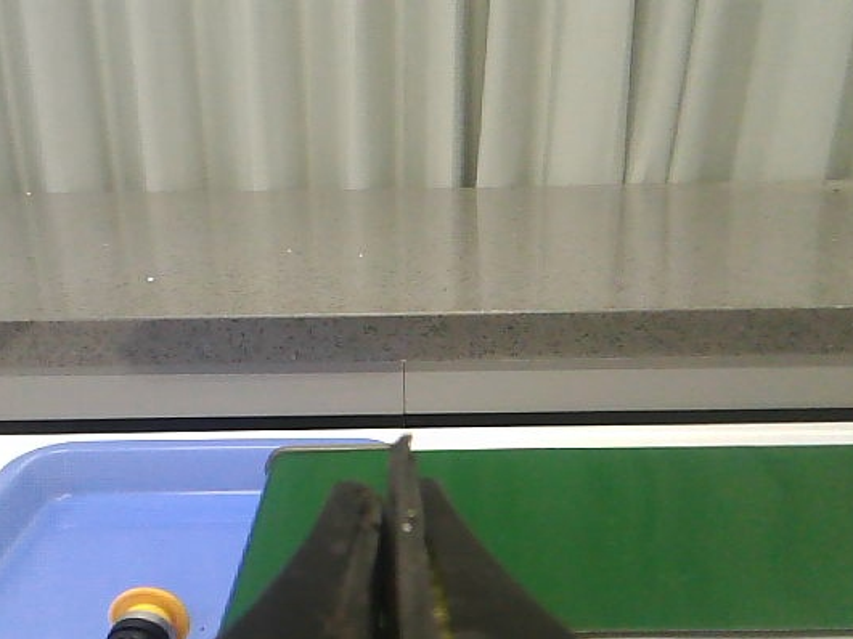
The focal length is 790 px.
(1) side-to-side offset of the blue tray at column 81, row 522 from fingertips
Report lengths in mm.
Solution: 178 left
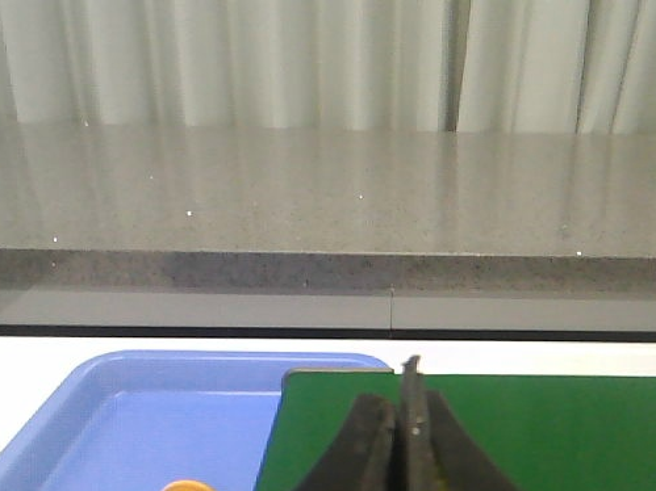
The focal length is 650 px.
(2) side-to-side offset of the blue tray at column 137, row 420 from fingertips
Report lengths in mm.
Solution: 192 left
